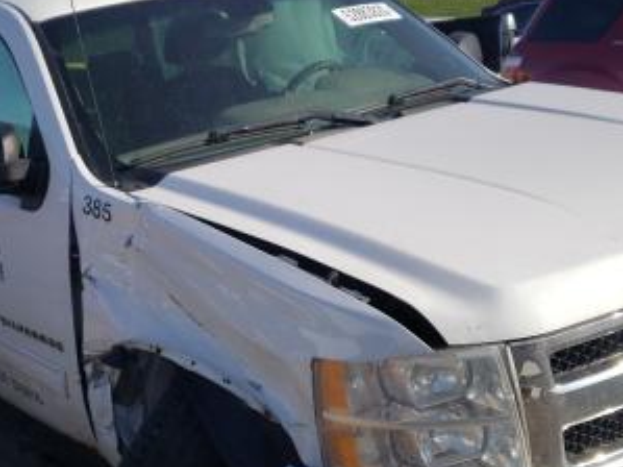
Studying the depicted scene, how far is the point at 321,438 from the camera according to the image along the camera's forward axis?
98.6 inches

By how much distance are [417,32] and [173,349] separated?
2040mm

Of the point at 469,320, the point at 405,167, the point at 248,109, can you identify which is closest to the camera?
the point at 469,320

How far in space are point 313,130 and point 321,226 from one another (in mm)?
947

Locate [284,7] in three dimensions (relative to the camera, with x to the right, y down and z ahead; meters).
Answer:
(-0.10, -0.82, 4.20)

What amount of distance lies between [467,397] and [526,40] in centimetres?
548

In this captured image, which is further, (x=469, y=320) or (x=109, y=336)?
(x=109, y=336)

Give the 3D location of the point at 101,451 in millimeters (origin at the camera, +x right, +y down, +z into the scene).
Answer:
(-672, 694, 3553)

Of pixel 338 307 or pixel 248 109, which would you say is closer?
pixel 338 307

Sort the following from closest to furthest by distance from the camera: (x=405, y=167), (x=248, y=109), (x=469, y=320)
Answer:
1. (x=469, y=320)
2. (x=405, y=167)
3. (x=248, y=109)

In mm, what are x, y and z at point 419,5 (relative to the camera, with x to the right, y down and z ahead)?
(3797, -7971, 40446)

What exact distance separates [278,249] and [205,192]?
430 mm

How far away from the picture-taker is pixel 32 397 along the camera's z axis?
12.8ft

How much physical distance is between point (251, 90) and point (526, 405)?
1.77 m

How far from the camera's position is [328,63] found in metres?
4.06

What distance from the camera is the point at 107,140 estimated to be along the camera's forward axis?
3.46 meters

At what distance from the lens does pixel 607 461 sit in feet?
8.19

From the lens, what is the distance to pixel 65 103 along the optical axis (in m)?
3.55

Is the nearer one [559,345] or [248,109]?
[559,345]

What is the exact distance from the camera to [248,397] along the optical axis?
2.70m

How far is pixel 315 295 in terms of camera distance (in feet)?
8.22

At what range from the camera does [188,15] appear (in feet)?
13.0

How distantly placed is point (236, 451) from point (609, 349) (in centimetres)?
95
